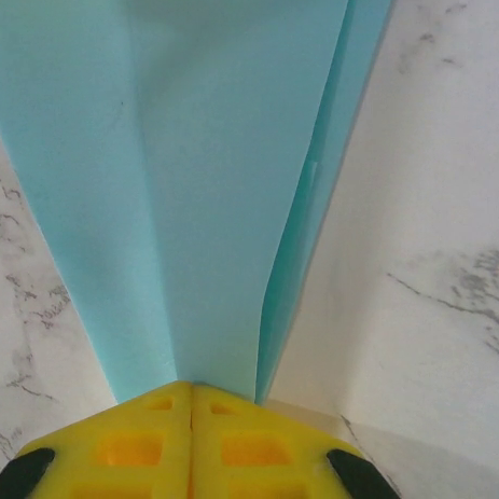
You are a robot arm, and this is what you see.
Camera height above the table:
0.08m
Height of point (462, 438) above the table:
0.00m
